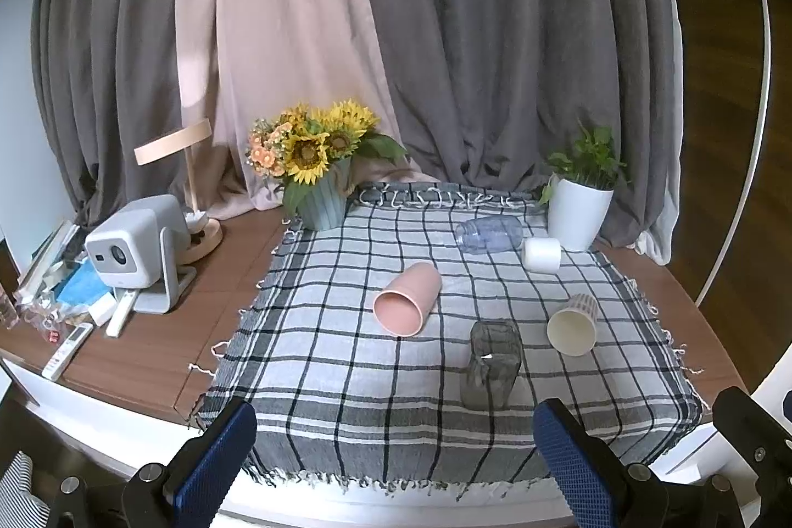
> For horizontal centring in the photo, must the white plant pot at (576,209) travel left or right?
left
> relative to the checked cloth at (350,402), is the white plant pot at (576,209) down or up in the photo
up
> If the robot picked up the pink cup at (402,307), which horizontal direction would it need to carry it to reach the white plant pot at (576,209)?
right
> Does the pink cup at (402,307) come in narrower than 200 millimetres?
yes
> Is the checked cloth at (350,402) on the right-hand or left-hand side of the white plant pot at (576,209) in this picture?
left
> What horizontal direction, left or right, takes the pink cup at (402,307) to the white cup at (573,322) in this picture?
right
> Which way in the image, up or down, should the robot move the white plant pot at (576,209) to put it at the pink cup at (402,307)?
down
